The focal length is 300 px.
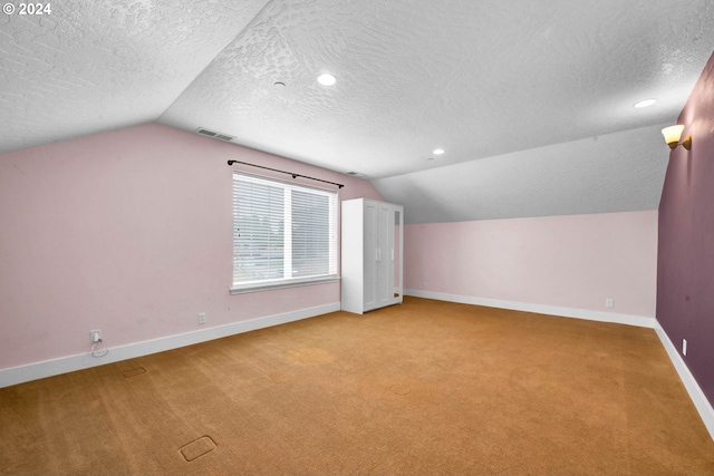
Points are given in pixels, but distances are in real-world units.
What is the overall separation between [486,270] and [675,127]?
3709 millimetres

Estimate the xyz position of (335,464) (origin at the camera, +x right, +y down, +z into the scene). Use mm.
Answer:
(-121, 1255, 1652)

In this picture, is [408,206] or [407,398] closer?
[407,398]

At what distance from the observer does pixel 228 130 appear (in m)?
3.57

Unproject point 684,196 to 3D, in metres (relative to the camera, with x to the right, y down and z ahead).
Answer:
(3.06, -0.39, 2.78)

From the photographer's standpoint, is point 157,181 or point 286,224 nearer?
point 157,181

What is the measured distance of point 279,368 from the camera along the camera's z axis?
9.61 ft

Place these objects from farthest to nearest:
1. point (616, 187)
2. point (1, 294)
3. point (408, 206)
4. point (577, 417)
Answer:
point (408, 206) → point (616, 187) → point (1, 294) → point (577, 417)

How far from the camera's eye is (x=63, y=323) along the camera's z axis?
9.18ft

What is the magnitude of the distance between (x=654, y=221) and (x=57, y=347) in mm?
7571

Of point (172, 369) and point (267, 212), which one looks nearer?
point (172, 369)

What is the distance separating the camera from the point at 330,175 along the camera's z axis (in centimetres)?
540

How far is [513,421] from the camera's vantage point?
2047mm

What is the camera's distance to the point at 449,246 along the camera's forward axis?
6.61 meters

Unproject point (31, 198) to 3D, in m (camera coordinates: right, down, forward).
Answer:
(-2.92, -0.35, 2.68)

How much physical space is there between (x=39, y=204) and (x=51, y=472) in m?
2.29

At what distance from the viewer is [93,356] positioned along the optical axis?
116 inches

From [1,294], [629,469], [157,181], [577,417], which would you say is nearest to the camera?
[629,469]

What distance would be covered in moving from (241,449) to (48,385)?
213 cm

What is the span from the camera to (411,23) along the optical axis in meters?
1.76

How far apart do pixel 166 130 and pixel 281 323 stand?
2965 mm

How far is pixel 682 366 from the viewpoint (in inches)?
106

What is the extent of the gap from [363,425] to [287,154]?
368cm
